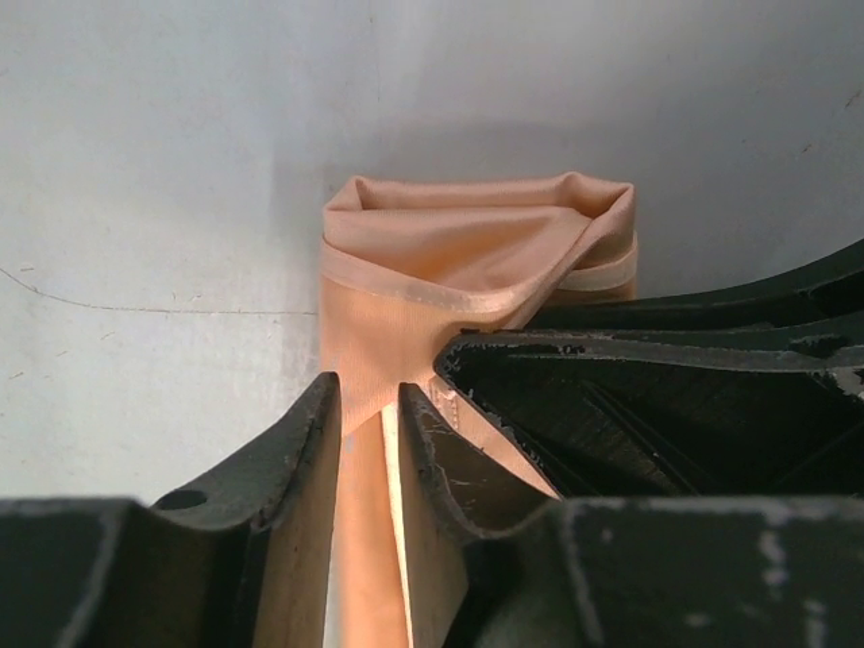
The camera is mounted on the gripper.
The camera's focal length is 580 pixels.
Side offset from my fingertips to the cloth near <448, 257>? Give it in millimetres.
21 millimetres to the right.
What's the forward offset of the cloth near <448, 257> from the fingertips along the tool axis? Give it in millimetres.
Around 25 millimetres forward.
